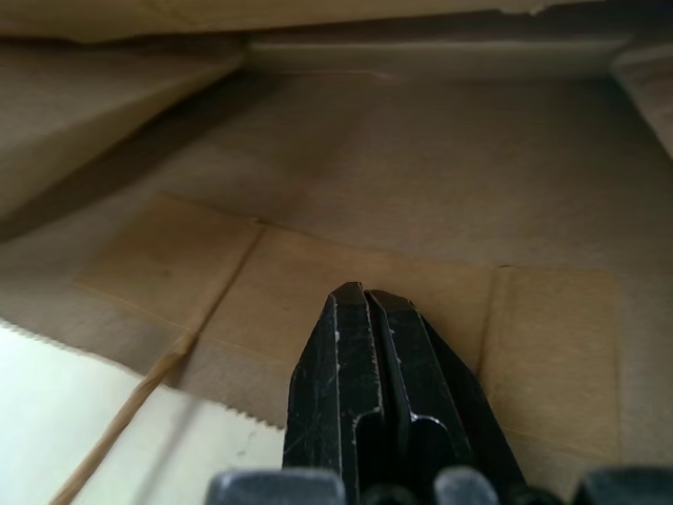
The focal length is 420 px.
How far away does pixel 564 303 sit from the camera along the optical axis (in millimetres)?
94

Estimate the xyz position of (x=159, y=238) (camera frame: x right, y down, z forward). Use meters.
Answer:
(-0.053, -0.004, 0.129)

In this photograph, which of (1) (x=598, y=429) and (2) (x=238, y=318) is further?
(2) (x=238, y=318)

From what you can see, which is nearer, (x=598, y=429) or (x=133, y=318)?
(x=598, y=429)

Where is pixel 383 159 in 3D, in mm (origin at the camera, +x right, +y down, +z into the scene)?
(17, -30, 134)

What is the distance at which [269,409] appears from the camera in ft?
0.31

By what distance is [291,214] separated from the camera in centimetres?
12.9

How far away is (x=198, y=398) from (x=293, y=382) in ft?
0.14

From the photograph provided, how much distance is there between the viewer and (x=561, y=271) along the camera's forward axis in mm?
99

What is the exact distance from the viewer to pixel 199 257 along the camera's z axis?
0.12 m

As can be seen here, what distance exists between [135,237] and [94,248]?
13 millimetres

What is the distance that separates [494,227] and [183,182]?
0.10 m

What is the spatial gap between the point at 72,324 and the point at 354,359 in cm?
8.9

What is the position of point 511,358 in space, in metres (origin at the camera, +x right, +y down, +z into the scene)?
(0.039, 0.023, 0.090)

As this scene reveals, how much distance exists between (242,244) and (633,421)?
0.334 feet

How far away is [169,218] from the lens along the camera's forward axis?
0.13m

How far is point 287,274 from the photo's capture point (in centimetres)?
11.6

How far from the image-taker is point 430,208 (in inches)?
4.74

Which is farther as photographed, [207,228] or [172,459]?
[207,228]

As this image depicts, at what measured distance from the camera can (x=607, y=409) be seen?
0.08 metres
